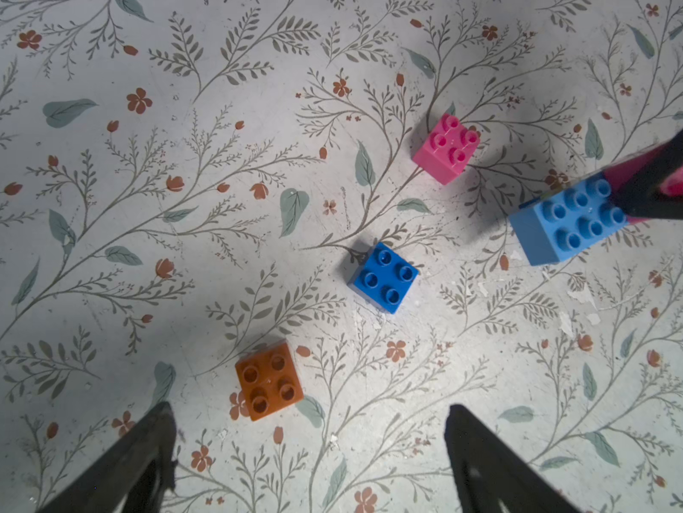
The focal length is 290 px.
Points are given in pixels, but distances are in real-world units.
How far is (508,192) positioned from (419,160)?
2.95 inches

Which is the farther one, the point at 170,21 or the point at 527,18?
the point at 527,18

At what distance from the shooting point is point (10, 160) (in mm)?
165

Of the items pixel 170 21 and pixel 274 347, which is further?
pixel 170 21

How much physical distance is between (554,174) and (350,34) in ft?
0.624

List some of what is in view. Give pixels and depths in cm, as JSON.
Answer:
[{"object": "loose pink brick", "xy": [445, 148], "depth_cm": 20.3}, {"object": "loose orange brick", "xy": [268, 381], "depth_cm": 16.0}]

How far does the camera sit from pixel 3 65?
0.563 feet

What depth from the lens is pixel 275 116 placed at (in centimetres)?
20.3

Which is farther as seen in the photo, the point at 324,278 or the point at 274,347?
the point at 324,278

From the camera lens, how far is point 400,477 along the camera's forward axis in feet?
0.610

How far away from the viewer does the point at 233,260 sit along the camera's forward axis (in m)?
0.184

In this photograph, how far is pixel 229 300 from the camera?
0.591ft

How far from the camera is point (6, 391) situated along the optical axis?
0.149 metres

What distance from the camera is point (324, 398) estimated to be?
184 millimetres

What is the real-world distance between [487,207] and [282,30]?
0.198m

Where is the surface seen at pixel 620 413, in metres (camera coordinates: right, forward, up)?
(0.199, 0.222, -0.105)

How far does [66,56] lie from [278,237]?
0.185 metres

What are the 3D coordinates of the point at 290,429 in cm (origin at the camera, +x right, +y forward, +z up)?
(-3.3, 17.7, -10.1)
